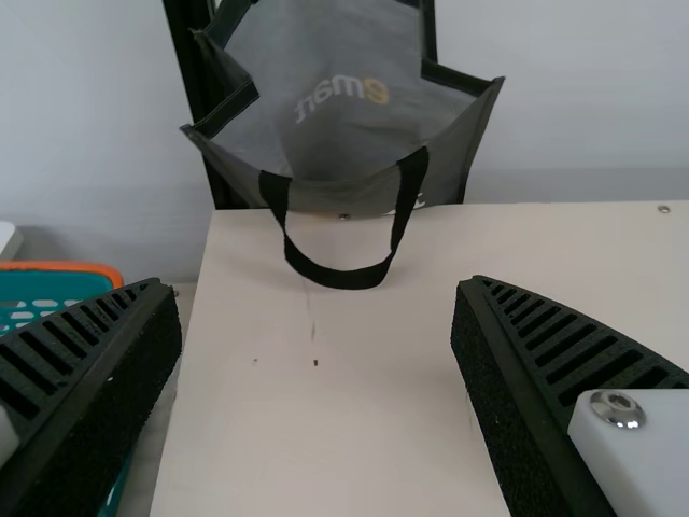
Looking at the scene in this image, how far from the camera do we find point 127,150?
665mm

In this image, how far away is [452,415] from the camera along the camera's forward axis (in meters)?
0.373

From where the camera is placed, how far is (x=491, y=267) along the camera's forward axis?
1.611 feet

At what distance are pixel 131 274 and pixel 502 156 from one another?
30.14 inches

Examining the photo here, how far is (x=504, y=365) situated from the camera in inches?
3.37

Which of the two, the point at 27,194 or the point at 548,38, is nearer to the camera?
the point at 548,38

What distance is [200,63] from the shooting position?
1.361 ft

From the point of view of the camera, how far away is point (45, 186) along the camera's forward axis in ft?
2.302

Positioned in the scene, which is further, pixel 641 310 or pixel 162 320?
pixel 641 310

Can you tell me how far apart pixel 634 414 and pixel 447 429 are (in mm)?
330

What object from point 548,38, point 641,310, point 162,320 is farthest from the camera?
point 548,38

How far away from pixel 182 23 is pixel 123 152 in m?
0.353

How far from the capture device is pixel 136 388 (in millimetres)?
92

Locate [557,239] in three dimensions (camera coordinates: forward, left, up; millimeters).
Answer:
(526, -267, 16)

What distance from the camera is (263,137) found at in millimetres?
422

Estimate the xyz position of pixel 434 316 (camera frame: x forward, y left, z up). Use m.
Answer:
(0.443, -0.095, -0.068)

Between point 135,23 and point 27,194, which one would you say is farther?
point 27,194

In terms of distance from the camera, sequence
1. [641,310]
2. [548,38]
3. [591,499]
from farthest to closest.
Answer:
1. [548,38]
2. [641,310]
3. [591,499]

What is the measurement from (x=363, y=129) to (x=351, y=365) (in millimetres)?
377

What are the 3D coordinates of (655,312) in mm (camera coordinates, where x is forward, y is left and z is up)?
(453, -338, -66)

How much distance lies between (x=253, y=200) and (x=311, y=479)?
1.059 feet

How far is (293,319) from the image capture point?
436mm

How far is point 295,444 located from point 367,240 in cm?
24.9
